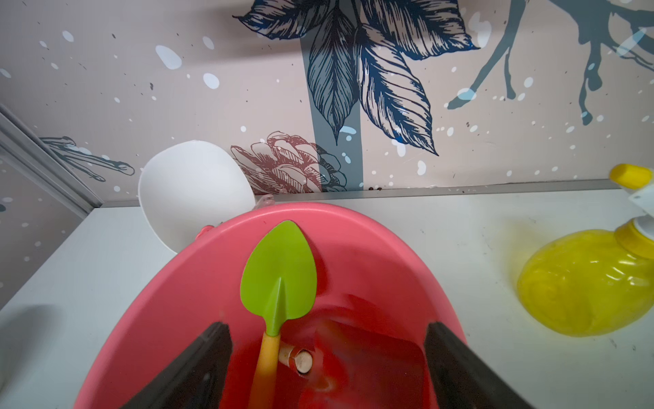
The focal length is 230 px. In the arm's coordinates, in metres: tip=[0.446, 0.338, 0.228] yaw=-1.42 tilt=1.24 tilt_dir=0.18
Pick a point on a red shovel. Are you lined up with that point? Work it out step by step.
Red shovel: pixel (368, 354)
Spot straight below the gripper: (342, 379)
Gap right in the picture ≈ 0.020 m
Gap up in the picture ≈ 0.012 m
Picture right, in the arm's axes = (cos(yaw), sin(yaw)) = (cos(-1.42), sin(-1.42)) = (0.150, -0.989)
Picture up, in the arm's axes = (-sin(yaw), cos(yaw)) = (0.989, 0.150)
Move = gap right * picture right + gap up * picture up = 0.020 * (0.150, -0.989) + 0.012 * (0.989, 0.150) = (0.015, -0.018) m
Goal = tip + move = (0.446, 0.338) + (0.015, -0.018) = (0.461, 0.320) m
Distance to move = sqrt(0.015^2 + (-0.018)^2) = 0.023 m
Lined up (within 0.02 m)? 0.023 >= 0.02, so no
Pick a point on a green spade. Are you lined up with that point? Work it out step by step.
Green spade: pixel (280, 273)
Spot straight below the gripper: (342, 379)
Gap right in the picture ≈ -0.056 m
Gap up in the picture ≈ 0.077 m
Picture right, in the arm's axes = (cos(yaw), sin(yaw)) = (cos(-1.42), sin(-1.42)) = (0.150, -0.989)
Picture up, in the arm's axes = (-sin(yaw), cos(yaw)) = (0.989, 0.150)
Move = gap right * picture right + gap up * picture up = -0.056 * (0.150, -0.989) + 0.077 * (0.989, 0.150) = (0.068, 0.067) m
Goal = tip + move = (0.446, 0.338) + (0.068, 0.067) = (0.514, 0.405) m
Distance to move = sqrt(0.068^2 + 0.067^2) = 0.095 m
Lined up (within 0.02 m)? 0.095 >= 0.02, so no
